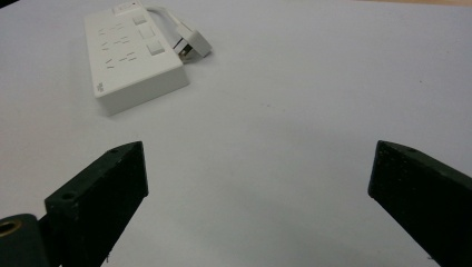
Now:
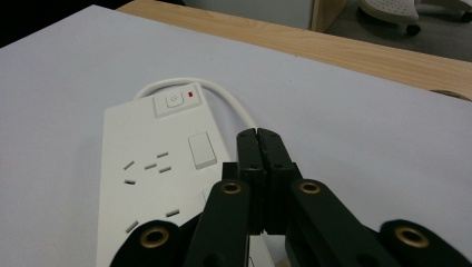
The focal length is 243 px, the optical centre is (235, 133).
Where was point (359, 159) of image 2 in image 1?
[224, 23]
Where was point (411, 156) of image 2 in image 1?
[250, 18]
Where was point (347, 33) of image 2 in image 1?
hidden
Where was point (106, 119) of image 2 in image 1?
[85, 19]
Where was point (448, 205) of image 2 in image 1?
[259, 30]
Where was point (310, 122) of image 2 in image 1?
[204, 15]
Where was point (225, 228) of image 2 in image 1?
on the gripper
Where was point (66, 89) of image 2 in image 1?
[53, 23]
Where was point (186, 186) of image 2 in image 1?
[130, 30]
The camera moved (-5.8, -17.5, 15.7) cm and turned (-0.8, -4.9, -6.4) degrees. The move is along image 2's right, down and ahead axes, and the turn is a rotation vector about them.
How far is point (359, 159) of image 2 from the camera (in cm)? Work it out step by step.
In image 1: (224, 23)
Lens distortion: small
With the camera's turn undone = (224, 23) rotated by (0.8, 4.9, 6.4) degrees = (257, 19)
Disparity in y = 19 - 159 = -140 px
Pixels from centre = 19 - 133 = -114 px
Depth = (focal length * move down - pixels from centre * move ahead) / disparity = (243 * (-17.5) - (-114) * 15.7) / (-140) = (-4252.5 - (-1789.8)) / (-140) = -2462.7 / (-140) = 17.6 cm
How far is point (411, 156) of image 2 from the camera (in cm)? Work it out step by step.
In image 1: (250, 18)
Lens distortion: small
With the camera's turn undone = (250, 18) rotated by (0.8, 4.9, 6.4) degrees = (284, 16)
Disparity in y = 16 - 156 = -140 px
Pixels from centre = 16 - 133 = -117 px
Depth = (focal length * move down - pixels from centre * move ahead) / disparity = (243 * (-17.5) - (-117) * 15.7) / (-140) = (-4252.5 - (-1836.9)) / (-140) = -2415.6 / (-140) = 17.3 cm
